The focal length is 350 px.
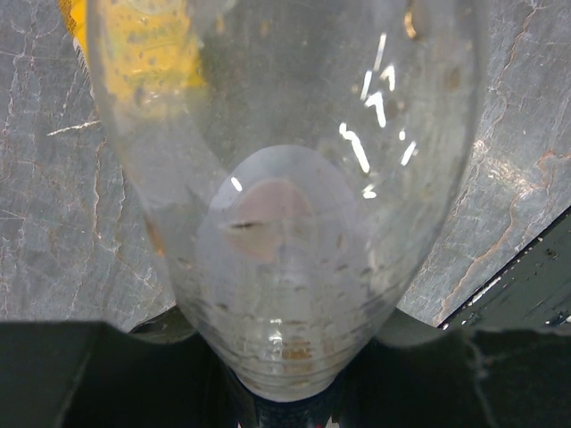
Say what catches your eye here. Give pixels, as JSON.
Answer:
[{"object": "clear bottle", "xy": [285, 178]}]

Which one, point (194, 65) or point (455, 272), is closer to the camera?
point (194, 65)

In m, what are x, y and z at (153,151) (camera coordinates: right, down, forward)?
(-0.105, -0.049, 0.266)

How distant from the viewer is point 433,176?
0.258 metres

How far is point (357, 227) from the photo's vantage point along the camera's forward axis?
26.7cm

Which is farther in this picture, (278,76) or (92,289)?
(92,289)

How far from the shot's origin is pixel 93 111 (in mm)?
260

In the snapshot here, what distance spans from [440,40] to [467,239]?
0.142m

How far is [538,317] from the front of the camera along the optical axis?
10.55 inches

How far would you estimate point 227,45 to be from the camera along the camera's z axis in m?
0.241

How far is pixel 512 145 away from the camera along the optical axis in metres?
0.241

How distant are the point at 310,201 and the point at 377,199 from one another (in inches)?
2.03

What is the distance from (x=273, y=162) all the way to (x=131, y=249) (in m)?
0.138

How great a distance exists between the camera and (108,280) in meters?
0.294

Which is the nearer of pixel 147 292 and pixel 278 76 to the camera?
pixel 278 76

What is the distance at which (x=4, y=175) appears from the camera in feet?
0.912

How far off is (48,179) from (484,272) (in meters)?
0.349

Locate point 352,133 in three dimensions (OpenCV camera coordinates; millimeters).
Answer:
(45, -59, 252)
